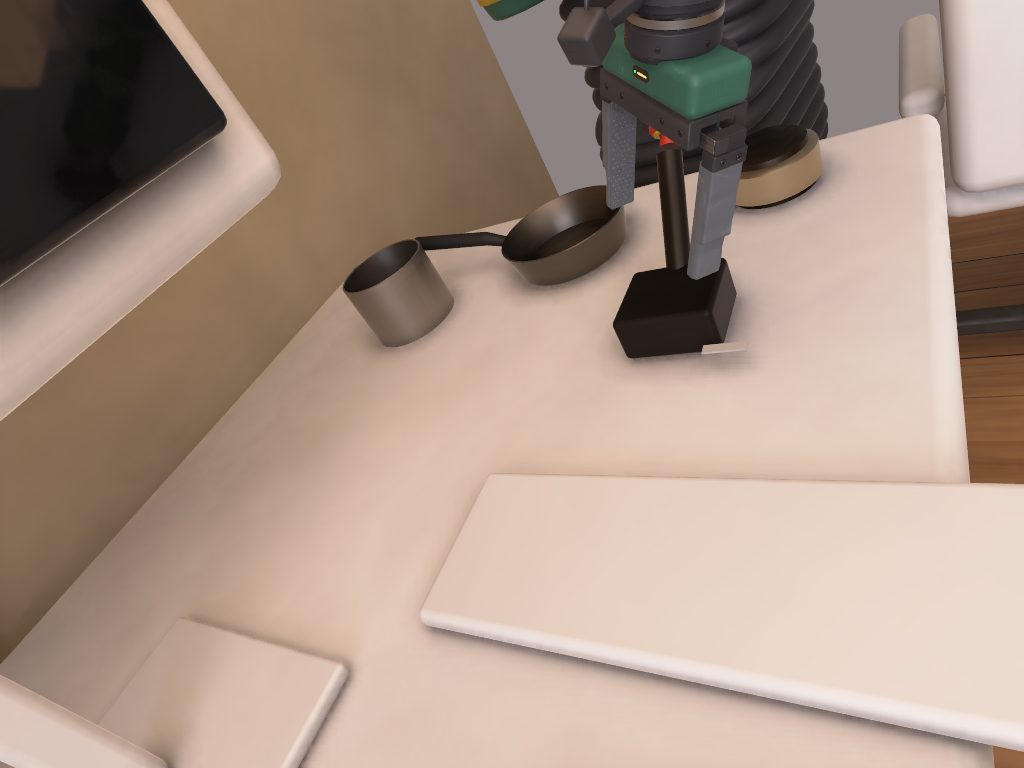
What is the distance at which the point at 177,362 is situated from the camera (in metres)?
1.06

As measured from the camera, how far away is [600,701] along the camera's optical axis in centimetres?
40.5

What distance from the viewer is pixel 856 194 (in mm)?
684

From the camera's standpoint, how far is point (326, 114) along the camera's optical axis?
135.4 centimetres

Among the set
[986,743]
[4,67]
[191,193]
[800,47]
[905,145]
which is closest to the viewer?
[986,743]

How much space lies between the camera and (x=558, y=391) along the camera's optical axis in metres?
0.67

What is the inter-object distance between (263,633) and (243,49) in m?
1.10

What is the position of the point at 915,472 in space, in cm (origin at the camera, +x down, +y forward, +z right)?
(5.9, 42.2, 27.0)

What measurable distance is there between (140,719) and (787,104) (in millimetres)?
1160

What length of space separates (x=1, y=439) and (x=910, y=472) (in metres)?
1.06

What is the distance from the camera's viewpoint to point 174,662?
0.60 metres

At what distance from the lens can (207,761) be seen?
1.625ft

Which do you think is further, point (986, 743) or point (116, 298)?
point (116, 298)

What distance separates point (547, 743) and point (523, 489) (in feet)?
0.67

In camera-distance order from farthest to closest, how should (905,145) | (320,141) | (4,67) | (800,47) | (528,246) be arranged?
(320,141), (800,47), (528,246), (905,145), (4,67)

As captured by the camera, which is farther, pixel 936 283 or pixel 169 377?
pixel 169 377

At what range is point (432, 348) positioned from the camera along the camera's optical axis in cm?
86.9

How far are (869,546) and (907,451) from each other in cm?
9.6

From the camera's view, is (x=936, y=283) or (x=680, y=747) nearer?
(x=680, y=747)

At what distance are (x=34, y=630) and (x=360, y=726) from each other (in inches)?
23.26

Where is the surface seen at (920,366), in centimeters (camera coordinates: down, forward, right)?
(-1.3, 48.2, 31.2)

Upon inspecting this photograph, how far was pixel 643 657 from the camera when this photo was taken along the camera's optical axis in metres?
0.39

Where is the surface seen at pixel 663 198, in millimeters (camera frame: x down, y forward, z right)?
(-190, 646, 155)
